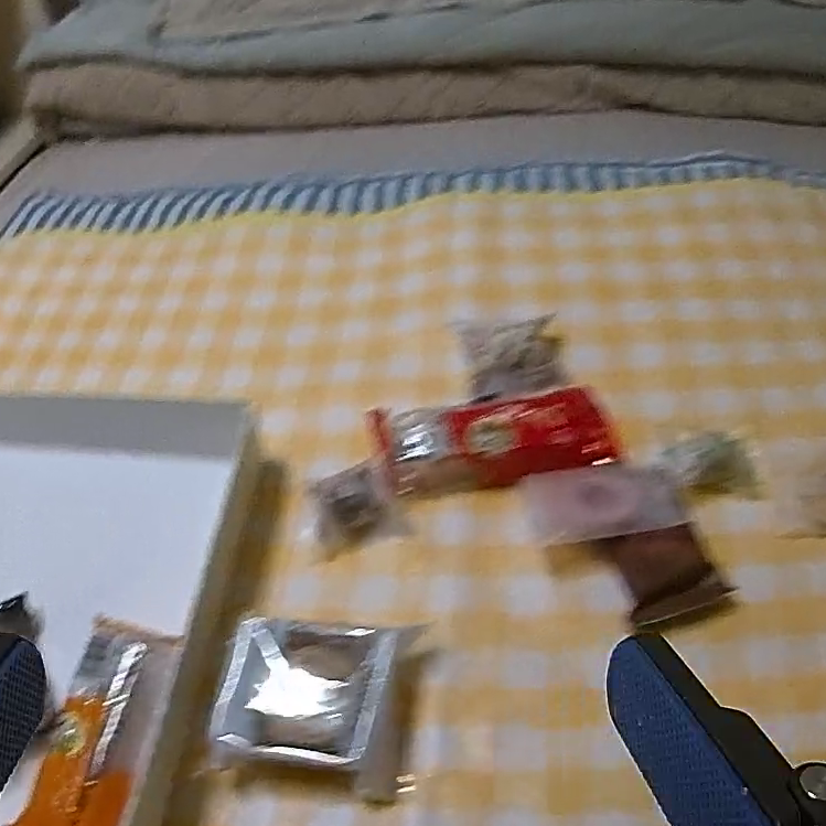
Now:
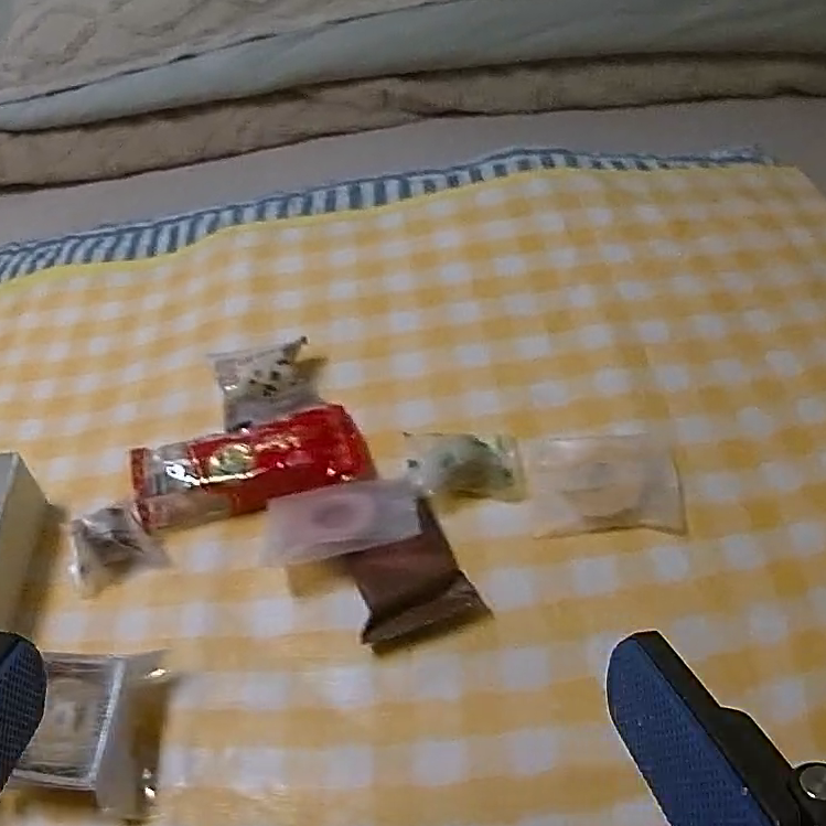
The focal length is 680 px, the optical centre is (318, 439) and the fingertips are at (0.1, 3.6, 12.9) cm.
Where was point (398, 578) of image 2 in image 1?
[661, 565]
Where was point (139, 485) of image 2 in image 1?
[385, 449]
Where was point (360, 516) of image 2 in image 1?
[624, 501]
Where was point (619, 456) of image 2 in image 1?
out of view
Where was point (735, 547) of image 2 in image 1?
out of view
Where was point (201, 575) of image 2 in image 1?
[450, 547]
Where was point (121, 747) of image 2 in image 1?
[385, 723]
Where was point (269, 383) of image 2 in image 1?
[519, 357]
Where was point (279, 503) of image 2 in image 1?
[537, 480]
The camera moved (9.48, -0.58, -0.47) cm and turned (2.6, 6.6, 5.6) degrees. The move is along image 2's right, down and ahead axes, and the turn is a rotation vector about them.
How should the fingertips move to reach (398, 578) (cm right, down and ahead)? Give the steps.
In image 1: (661, 565)
Lens distortion: too large to triangulate
Estimated depth ≈ 30.0 cm
Right of the camera = (x − centre x) × depth / focal length = (398 − 318) × 30.0 / 680 = 3.5 cm
Down from the camera = (y − centre y) × depth / focal length = (578 − 439) × 30.0 / 680 = 6.1 cm
Offset = (right, down, depth) − fingertips = (3.5, 6.1, 30.0) − (0.1, 3.6, 12.9) = (3.4, 2.5, 17.1) cm
Between the fingers? no
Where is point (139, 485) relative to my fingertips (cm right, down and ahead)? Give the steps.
In image 1: (385, 449)
Lens distortion: small
Without the rotation = (385, 449) rotated by (-2.6, -6.6, -5.6) degrees = (309, 477)
Disparity in x = 309 − 139 = 170 px
Pixels from centre = 309 − 318 = -9 px
Depth = (focal length × move right − pixels from centre × move ahead) / disparity = (680 × 9.48 − (-9) × (-0.47)) / 170 = (6446.4 − 4.23) / 170 = 6442.17 / 170 = 37.9 cm
Right of the camera ≈ -10.2 cm
Down from the camera ≈ 2.6 cm
Offset = (right, down, depth) − fingertips = (-10.2, 2.6, 37.9) − (0.1, 3.6, 12.9) = (-10.3, -1.0, 25.0) cm
Between the fingers? no
